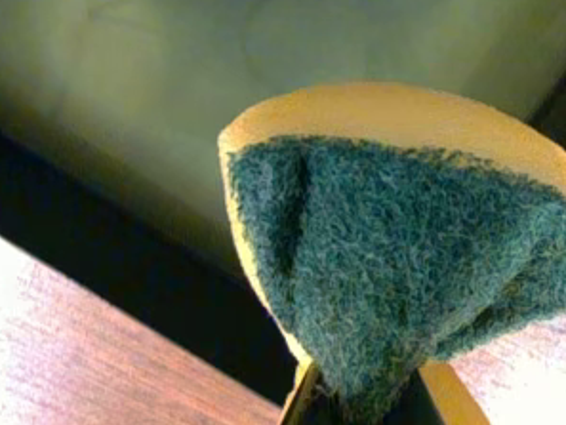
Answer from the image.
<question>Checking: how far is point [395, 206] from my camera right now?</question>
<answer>7.5 cm</answer>
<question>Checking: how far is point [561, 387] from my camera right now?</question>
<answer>21.8 cm</answer>
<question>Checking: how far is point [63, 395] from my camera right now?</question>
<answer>27.7 cm</answer>
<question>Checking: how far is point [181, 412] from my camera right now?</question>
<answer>26.5 cm</answer>
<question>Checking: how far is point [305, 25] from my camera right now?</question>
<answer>19.0 cm</answer>
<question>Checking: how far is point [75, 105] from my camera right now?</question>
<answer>22.1 cm</answer>
